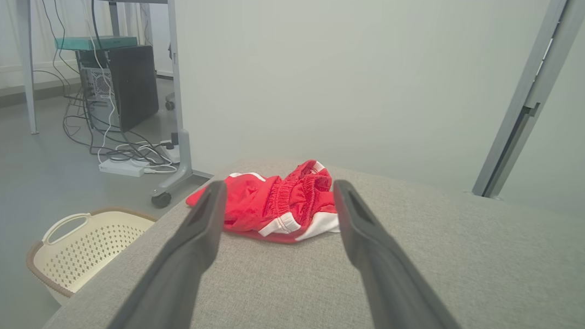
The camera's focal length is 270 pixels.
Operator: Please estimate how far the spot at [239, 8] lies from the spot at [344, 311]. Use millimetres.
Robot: 778 mm
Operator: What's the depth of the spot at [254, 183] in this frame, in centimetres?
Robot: 34.7 cm
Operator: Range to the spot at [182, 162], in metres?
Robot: 0.993 m
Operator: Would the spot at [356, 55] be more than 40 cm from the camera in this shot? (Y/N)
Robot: Y
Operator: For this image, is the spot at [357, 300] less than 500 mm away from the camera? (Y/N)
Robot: Y
